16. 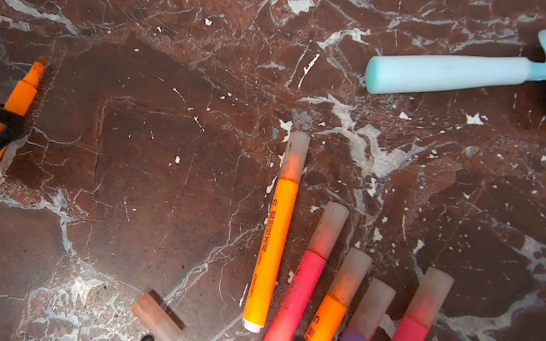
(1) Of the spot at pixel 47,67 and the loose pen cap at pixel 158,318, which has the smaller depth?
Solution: Should be the loose pen cap at pixel 158,318.
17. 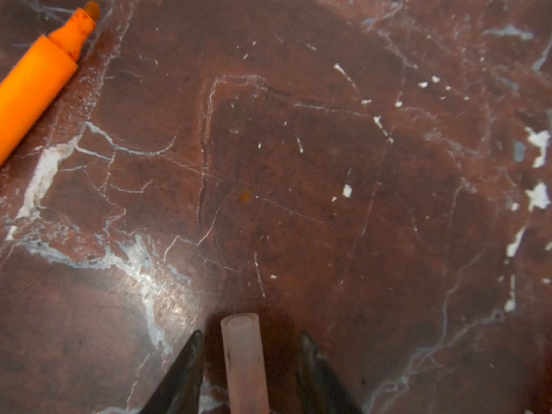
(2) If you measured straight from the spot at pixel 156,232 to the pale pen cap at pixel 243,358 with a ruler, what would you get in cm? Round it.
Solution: About 6 cm.
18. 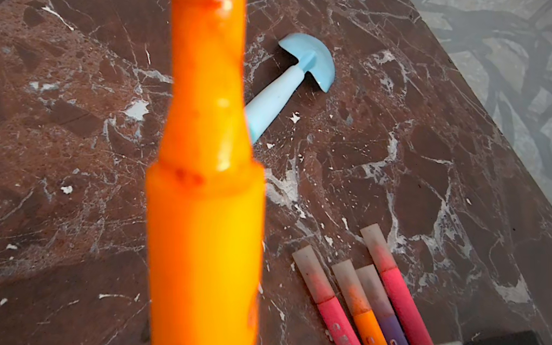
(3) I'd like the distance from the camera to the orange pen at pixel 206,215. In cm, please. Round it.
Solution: Approximately 5 cm.
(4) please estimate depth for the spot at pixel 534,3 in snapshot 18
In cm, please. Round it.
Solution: Somewhere near 63 cm.
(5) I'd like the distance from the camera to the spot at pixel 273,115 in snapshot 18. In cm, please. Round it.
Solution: Roughly 31 cm.
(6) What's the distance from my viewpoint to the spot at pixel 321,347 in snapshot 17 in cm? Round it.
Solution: 10 cm, roughly.
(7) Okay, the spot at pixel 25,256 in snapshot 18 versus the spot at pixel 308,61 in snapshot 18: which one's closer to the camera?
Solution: The spot at pixel 25,256 in snapshot 18 is the nearer one.
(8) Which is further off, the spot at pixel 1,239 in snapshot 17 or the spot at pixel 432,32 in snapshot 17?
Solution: Probably the spot at pixel 432,32 in snapshot 17.
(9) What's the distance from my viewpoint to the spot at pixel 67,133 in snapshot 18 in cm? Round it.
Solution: Roughly 22 cm.
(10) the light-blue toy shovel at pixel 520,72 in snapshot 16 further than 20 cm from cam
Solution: yes
